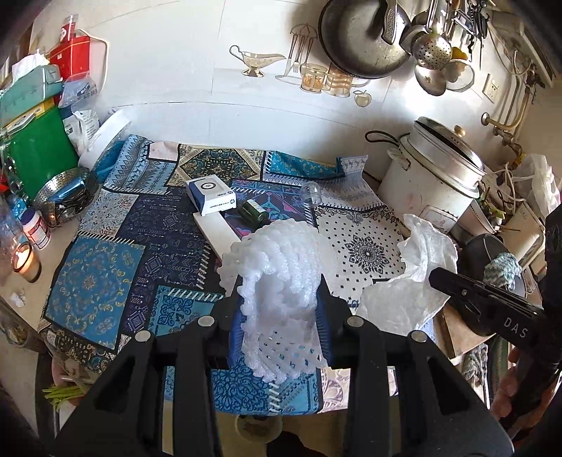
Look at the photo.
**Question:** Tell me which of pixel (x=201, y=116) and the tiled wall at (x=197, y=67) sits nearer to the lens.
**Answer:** tiled wall at (x=197, y=67)

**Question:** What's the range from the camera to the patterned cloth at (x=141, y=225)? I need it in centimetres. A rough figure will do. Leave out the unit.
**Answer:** 37

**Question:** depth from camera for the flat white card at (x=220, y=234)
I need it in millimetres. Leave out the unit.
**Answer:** 372

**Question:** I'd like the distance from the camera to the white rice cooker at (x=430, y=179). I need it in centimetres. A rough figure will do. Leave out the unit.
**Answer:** 37

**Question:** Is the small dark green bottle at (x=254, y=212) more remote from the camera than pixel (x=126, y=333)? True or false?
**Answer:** True

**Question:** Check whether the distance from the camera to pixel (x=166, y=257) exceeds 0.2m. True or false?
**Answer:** True

